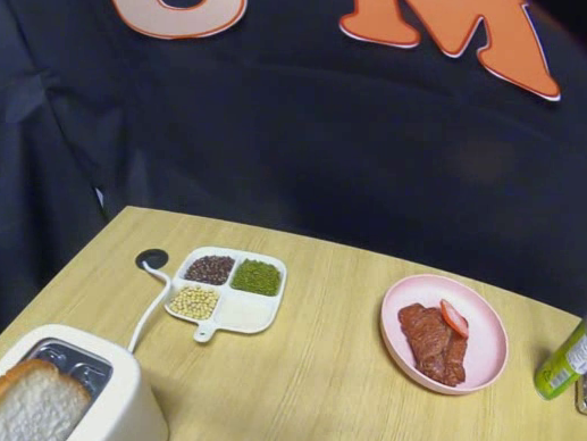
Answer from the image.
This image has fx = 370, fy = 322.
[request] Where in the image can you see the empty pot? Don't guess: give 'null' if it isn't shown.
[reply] null
[request] Give the pixel coordinates of the divided tray. Don't guess: give 'null' if it isn't shown.
[reply] (231, 289)
[request] I'm wondering how far the point at (328, 186) is from the point at (384, 352). Tell me briefly.
[reply] Somewhere around 37.4 centimeters.
[request] What's the depth to the point at (330, 432)? Tell me briefly.
[reply] Depth: 34.1 centimeters.
[request] Give the pixel coordinates of a wooden table. Don't guess: give 'null' if it isn't shown.
[reply] (316, 419)
[request] The bread slice @ (24, 416) is how far from the camera? Answer in a sentence. Don't guess: give 'null' if it isn't shown.
[reply] I'd say 15.8 centimeters.
